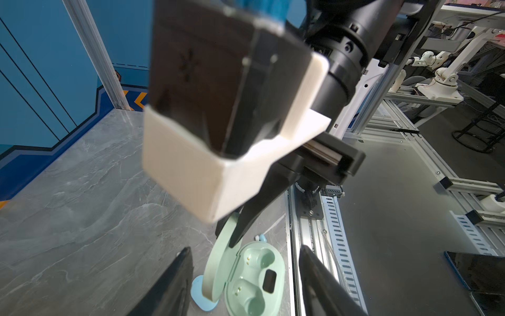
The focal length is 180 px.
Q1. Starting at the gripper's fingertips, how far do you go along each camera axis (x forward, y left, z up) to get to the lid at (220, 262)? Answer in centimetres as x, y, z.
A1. (2.6, 1.9, -1.8)

